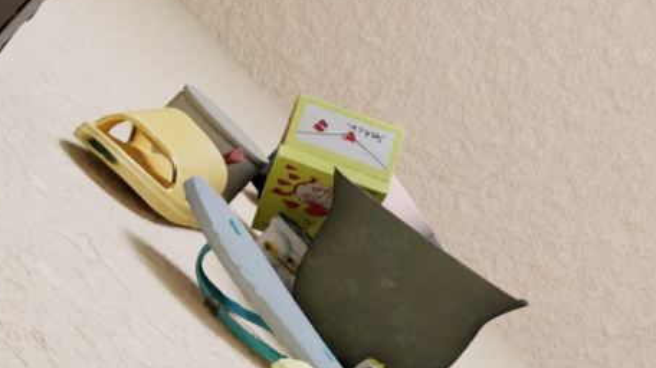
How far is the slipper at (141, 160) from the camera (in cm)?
120.0
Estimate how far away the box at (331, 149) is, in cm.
139.9
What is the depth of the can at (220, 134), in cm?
145.0
